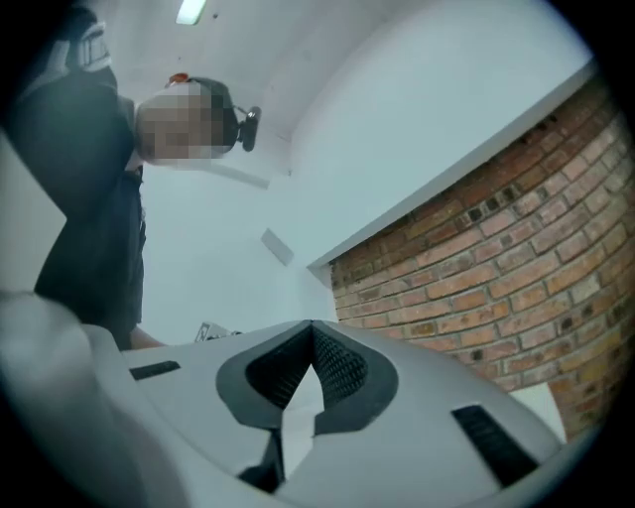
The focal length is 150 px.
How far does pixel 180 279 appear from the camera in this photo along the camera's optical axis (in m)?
0.578

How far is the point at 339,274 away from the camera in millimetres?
828

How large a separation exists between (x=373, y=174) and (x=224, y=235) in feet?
2.752

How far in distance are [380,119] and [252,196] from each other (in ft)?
3.086

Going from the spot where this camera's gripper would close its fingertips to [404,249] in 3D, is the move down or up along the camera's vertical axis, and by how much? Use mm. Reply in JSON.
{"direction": "up", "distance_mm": 57}

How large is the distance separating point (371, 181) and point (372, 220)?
0.543 ft

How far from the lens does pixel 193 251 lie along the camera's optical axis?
26.43 inches

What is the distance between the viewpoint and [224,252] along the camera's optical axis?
0.768 m

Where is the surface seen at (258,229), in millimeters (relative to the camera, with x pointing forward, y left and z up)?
(955, 377, 139)

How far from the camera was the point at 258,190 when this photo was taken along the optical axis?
1095 mm

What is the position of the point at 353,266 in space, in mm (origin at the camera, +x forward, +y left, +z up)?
(750, -195, -81)

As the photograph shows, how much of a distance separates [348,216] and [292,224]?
0.537 metres

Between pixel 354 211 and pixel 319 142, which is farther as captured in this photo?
pixel 319 142

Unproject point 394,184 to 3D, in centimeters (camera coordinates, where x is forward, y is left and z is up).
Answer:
(44.8, -26.6, 22.5)

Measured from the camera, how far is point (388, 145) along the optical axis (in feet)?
1.560

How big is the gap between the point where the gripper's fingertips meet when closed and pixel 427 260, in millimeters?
534

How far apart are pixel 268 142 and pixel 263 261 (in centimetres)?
138.9

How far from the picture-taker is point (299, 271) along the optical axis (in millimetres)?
819

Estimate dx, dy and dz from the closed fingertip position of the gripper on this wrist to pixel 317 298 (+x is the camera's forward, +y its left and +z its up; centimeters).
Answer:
(68.6, -2.1, -20.5)

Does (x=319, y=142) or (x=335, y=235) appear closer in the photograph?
(x=335, y=235)

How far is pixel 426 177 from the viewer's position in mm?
357

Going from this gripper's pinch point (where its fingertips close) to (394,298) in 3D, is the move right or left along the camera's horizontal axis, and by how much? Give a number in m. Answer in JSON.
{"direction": "right", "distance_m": 0.320}

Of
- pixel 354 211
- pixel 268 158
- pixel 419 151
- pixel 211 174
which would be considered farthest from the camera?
pixel 268 158

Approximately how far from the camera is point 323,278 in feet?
2.838

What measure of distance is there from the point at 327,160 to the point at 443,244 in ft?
2.476

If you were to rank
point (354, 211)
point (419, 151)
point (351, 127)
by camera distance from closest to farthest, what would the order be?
point (419, 151) < point (354, 211) < point (351, 127)

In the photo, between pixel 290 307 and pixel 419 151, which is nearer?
pixel 419 151
